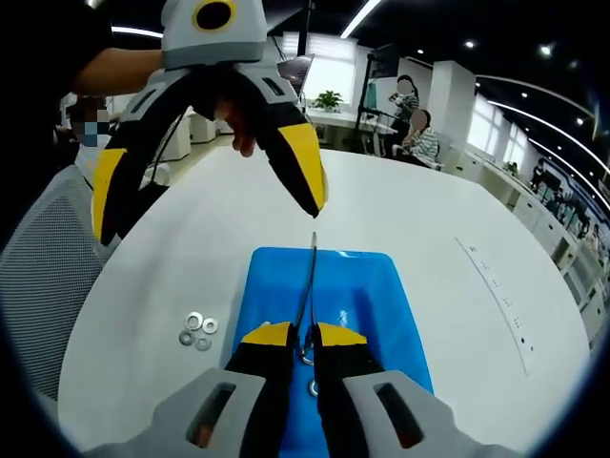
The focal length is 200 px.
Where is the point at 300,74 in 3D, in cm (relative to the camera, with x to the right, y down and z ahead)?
(-2.3, -59.7, 59.0)

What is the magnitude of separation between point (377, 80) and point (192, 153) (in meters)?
3.109

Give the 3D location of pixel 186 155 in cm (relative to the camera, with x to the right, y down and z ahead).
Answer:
(-206.6, -133.6, 282.7)

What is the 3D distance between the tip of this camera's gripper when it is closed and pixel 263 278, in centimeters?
6.6

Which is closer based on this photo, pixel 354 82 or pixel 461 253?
pixel 461 253

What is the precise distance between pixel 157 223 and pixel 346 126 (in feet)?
6.640

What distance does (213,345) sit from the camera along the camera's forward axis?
139mm

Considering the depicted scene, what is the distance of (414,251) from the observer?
0.264m

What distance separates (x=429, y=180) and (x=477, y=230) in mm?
266

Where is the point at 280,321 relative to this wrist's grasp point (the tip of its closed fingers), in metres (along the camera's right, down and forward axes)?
(-0.027, 0.017, 0.042)

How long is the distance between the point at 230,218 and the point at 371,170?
1.343ft

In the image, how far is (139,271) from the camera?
18.2 cm

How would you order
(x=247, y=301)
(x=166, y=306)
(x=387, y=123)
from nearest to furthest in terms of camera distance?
(x=247, y=301) → (x=166, y=306) → (x=387, y=123)

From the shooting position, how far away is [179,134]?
2469mm

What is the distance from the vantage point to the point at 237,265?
8.48 inches

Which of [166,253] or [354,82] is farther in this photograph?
[354,82]

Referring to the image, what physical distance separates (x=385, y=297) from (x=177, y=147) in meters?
3.526

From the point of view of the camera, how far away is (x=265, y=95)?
9.7 centimetres

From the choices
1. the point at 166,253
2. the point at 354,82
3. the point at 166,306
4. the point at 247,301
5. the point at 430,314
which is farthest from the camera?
the point at 354,82

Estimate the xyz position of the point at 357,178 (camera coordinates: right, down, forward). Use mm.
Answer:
(122, -129, 458)

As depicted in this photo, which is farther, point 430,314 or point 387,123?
point 387,123

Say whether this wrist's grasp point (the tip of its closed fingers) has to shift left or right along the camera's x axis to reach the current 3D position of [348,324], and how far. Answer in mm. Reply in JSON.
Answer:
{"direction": "right", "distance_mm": 34}

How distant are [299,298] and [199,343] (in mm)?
105

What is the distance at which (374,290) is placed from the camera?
18.0 centimetres

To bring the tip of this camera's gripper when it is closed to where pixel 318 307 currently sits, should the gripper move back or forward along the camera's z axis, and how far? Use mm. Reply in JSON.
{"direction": "forward", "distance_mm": 56}

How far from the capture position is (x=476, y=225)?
0.358m

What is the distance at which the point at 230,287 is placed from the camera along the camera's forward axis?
7.50 inches
